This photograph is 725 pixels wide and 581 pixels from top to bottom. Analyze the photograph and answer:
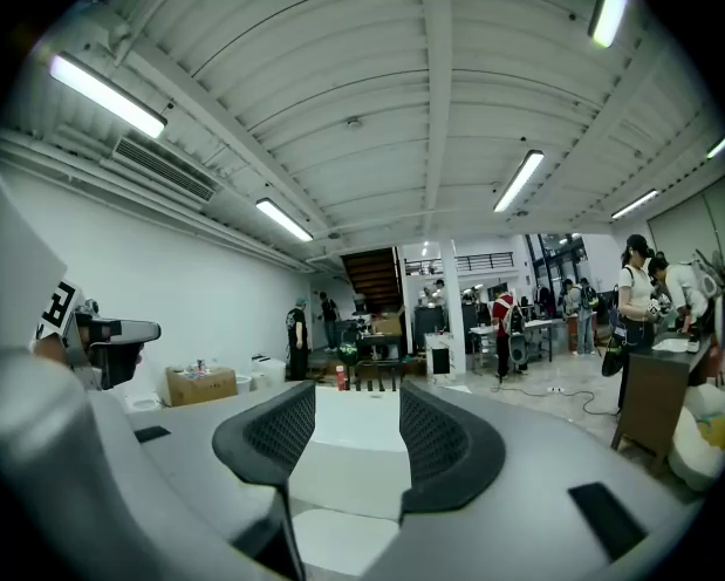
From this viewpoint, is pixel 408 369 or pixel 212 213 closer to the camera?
pixel 212 213

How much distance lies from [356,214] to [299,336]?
2249mm

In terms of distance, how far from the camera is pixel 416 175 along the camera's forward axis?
1.99m

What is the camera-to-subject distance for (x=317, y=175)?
1.90m

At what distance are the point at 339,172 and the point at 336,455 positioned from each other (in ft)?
8.36

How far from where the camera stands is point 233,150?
50.23 inches

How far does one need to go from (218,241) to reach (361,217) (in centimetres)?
238.4

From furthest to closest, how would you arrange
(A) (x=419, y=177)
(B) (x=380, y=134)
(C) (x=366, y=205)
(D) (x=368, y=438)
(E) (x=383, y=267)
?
(E) (x=383, y=267), (C) (x=366, y=205), (A) (x=419, y=177), (B) (x=380, y=134), (D) (x=368, y=438)

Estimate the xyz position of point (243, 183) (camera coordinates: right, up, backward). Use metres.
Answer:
(-1.460, 1.328, -1.756)

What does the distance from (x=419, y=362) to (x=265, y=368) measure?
9.031 feet

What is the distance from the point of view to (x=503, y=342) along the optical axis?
227.9 centimetres

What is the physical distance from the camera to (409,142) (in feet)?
4.93

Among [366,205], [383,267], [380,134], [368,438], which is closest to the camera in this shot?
[368,438]

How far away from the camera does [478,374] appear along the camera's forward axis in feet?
8.70

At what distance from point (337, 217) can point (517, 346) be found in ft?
11.52

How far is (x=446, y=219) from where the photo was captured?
10.225ft

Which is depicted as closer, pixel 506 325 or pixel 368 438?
pixel 368 438

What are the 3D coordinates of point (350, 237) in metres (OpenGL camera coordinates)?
(-0.244, 1.116, -3.634)

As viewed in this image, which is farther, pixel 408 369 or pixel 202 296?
pixel 408 369

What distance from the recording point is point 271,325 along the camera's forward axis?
3449 millimetres

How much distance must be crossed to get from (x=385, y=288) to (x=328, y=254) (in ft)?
6.50

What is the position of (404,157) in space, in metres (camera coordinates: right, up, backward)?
(0.474, 1.499, -1.716)

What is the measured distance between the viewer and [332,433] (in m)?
0.81
